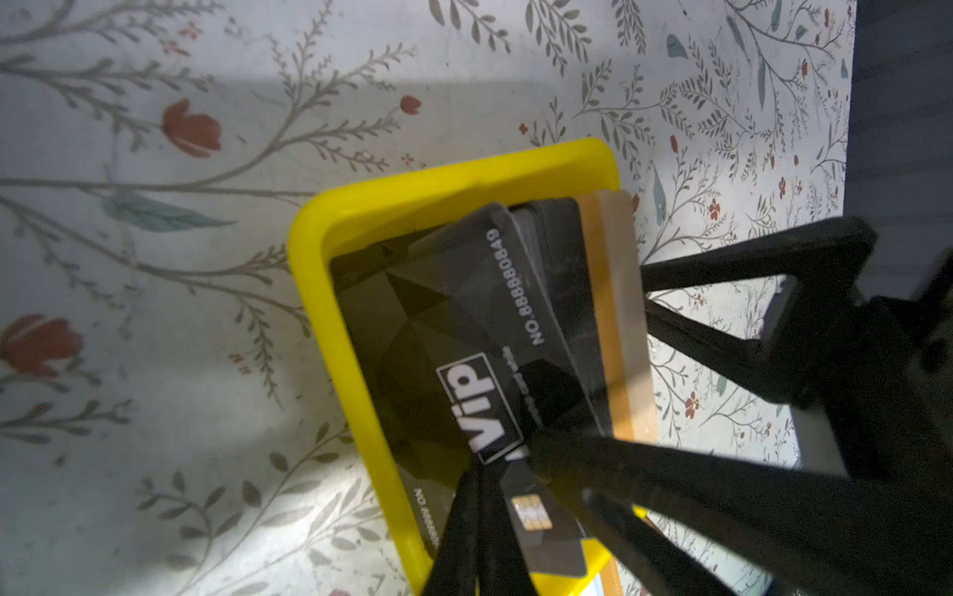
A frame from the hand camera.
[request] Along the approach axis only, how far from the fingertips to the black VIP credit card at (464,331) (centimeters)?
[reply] 0.9
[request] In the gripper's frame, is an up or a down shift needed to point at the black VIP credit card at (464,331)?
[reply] up
